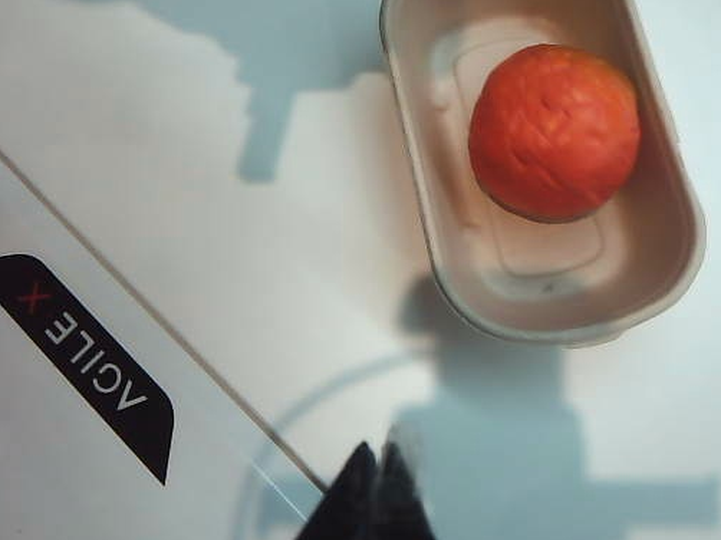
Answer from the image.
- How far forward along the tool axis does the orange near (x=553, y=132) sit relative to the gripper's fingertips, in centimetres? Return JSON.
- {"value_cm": 17.3}
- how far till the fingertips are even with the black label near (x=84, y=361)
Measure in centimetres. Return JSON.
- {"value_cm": 15.9}
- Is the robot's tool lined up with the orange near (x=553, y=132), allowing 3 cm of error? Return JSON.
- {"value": false}
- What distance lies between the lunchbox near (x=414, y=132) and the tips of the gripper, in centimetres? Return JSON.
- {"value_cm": 20.0}
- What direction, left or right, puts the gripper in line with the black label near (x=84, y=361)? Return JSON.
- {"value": "left"}
